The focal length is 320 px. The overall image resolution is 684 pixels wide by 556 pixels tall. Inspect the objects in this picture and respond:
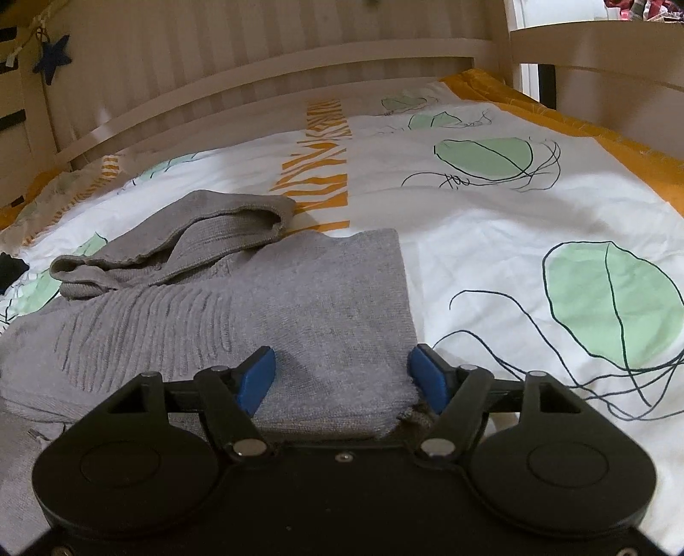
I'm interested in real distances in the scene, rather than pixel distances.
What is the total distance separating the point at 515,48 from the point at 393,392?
102.2cm

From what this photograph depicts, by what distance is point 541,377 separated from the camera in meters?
0.081

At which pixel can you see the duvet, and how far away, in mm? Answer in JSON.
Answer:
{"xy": [492, 240], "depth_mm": 200}

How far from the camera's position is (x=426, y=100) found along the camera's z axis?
70.9cm

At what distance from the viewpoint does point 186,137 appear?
2.962 feet

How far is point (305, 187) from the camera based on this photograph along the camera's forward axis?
0.357 m

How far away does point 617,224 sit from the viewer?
7.82 inches

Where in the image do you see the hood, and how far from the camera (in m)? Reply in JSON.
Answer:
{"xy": [178, 243], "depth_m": 0.246}

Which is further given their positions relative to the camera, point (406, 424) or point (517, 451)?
point (406, 424)

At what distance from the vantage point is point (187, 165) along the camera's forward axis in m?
0.576

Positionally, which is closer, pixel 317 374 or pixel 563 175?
pixel 317 374

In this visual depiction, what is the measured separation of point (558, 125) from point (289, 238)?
0.470 meters

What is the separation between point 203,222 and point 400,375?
21.4 centimetres

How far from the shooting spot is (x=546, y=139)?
1.090 ft

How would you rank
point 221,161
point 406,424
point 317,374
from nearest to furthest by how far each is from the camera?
point 406,424, point 317,374, point 221,161

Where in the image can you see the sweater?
[299, 308]

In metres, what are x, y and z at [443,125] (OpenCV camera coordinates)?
(0.174, -0.276, 0.500)

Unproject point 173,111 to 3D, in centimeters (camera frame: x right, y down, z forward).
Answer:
(-63.2, -62.4, 92.6)

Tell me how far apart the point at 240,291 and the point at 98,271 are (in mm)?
177

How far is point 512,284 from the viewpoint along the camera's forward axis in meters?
0.162
